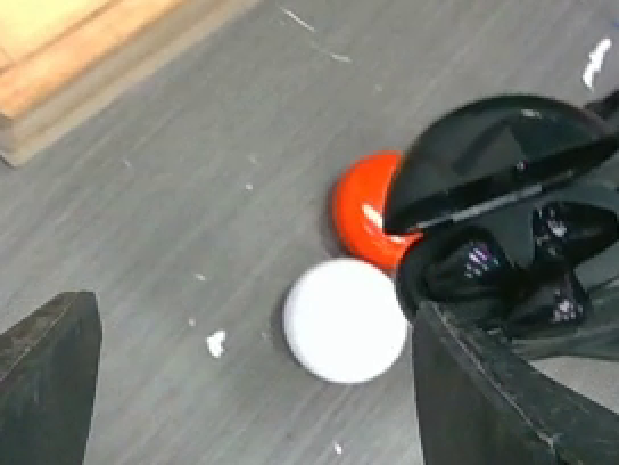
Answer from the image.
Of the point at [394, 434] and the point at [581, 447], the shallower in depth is the point at [581, 447].
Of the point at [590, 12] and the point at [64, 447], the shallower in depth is the point at [64, 447].
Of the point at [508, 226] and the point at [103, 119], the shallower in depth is the point at [508, 226].
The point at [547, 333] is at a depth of 176mm.
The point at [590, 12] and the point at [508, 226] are 315mm apart.
